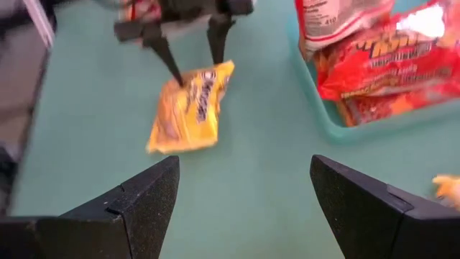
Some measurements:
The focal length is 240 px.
### relative position of the orange-red Maruchan noodle packet at (399, 56) wrt fingertips in gripper coords
A rough figure will do.
About 0.15 metres right, 0.04 metres up and 0.14 metres forward.

### What is the forward (approach-axis) distance from the jaw tips to the yellow packet at (185, 123)? A rough figure will do.
0.20 metres forward.

### How far do I shift left or right to line up with the teal bin at (342, 134)? A rough figure will do.
0.11 metres right or so.

### Ignoring left-right and up-down, how far ahead of the fingers along the tool axis is the teal bin at (342, 134)? A rough figure will do.
Estimated 0.14 metres.

### Which side of the fingers is the yellow packet at (185, 123) on, and how far over? A rough figure will do.
About 0.07 metres left, I think.

